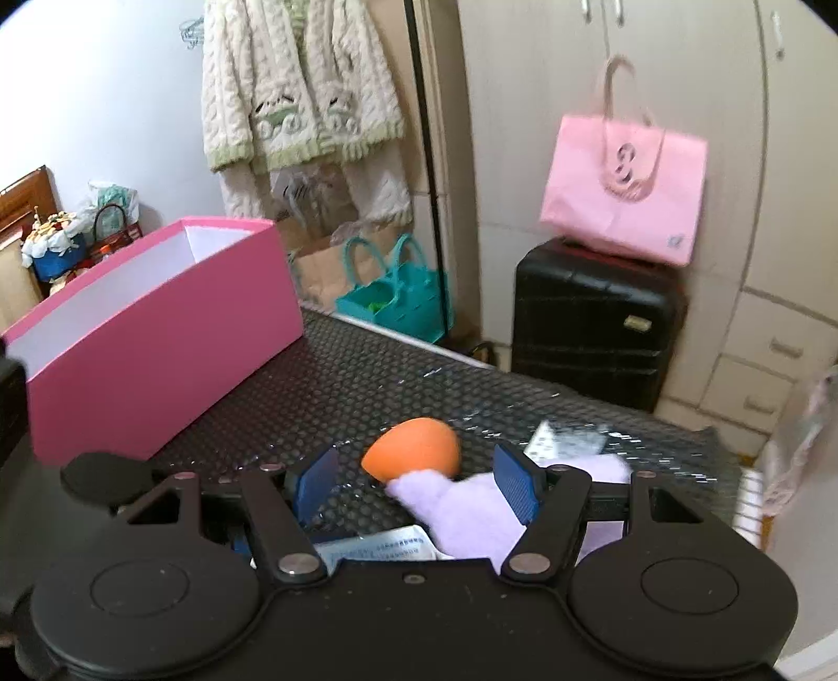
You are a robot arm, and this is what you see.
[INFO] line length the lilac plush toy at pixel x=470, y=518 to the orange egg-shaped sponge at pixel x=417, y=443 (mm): 53
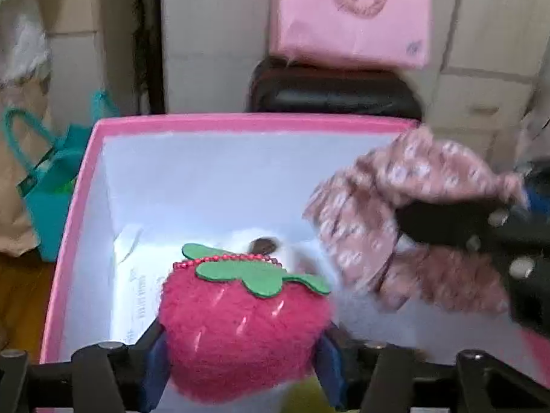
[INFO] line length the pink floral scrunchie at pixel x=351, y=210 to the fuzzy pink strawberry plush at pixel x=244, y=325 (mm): 68
